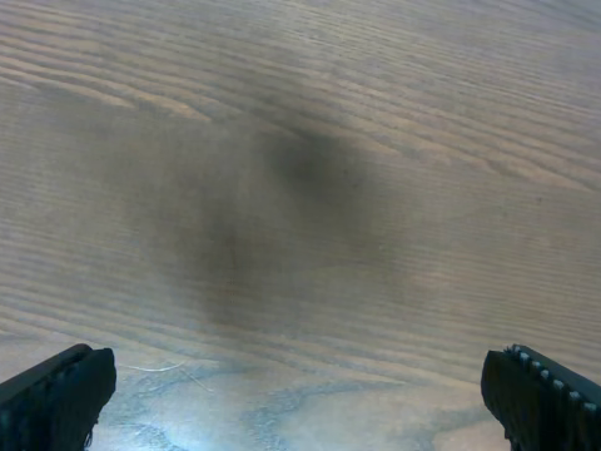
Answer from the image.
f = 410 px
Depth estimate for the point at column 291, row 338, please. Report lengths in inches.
around 11.4 inches
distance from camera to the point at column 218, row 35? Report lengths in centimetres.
around 35.6 centimetres
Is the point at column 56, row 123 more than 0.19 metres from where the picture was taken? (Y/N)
Y
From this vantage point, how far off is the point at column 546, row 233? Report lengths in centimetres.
around 34.3 centimetres
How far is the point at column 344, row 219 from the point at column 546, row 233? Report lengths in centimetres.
around 17.6 centimetres
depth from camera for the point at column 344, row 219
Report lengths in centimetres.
around 32.2 centimetres
